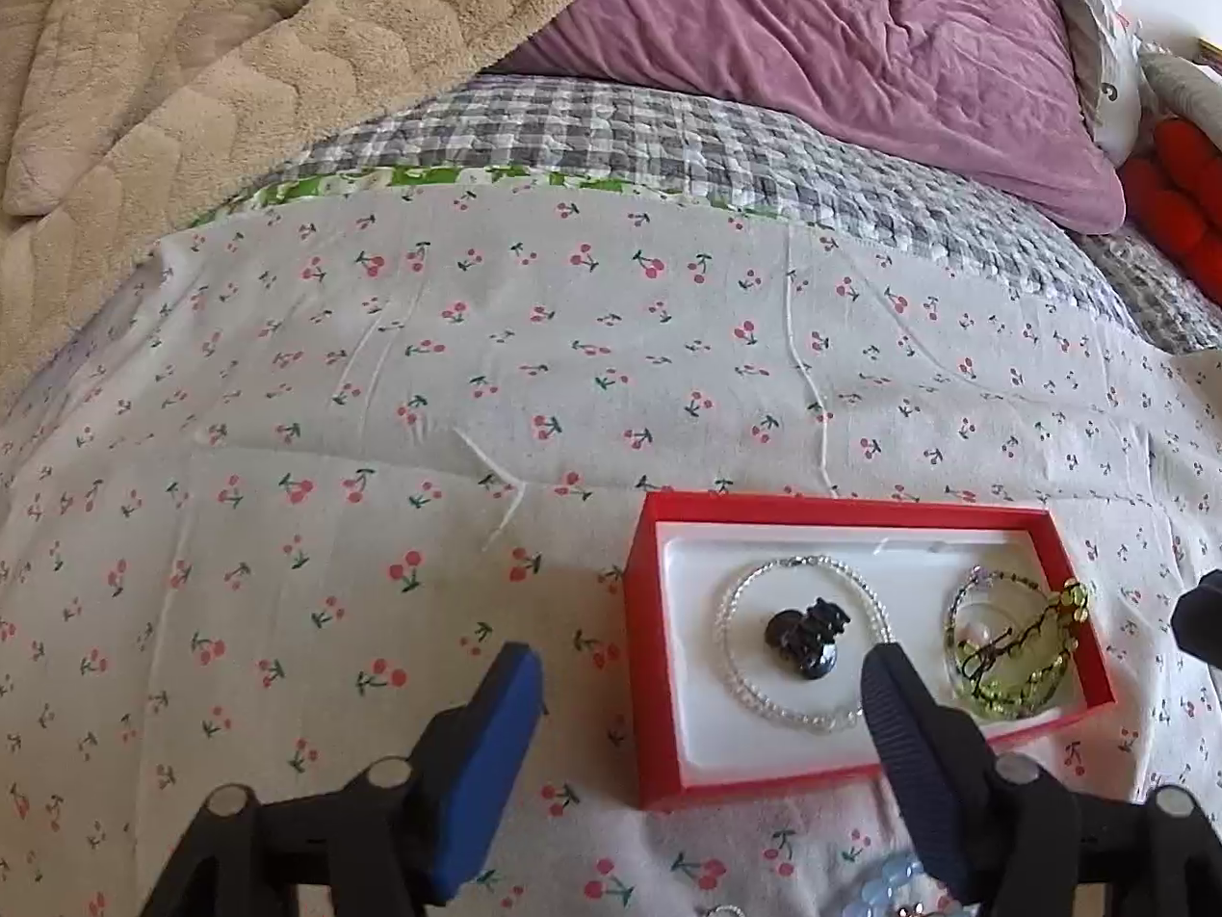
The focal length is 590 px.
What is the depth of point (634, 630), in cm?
19.5
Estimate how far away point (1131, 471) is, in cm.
34.2
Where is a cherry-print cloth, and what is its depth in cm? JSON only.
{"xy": [338, 476], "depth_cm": 21.2}
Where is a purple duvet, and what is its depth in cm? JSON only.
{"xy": [868, 24], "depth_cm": 43.9}
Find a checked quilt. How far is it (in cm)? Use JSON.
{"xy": [676, 140], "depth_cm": 35.1}
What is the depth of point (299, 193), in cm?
26.5
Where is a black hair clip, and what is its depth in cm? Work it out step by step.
Location: (804, 636)
Endpoints: (783, 661), (839, 605)
Size in the image = √((839 - 783)² + (661 - 605)²) = 79 px
True size ≈ 2.4 cm
Distance from the camera = focal length · true size / size in the image = 590 · 2.4 / 79 = 17.9 cm
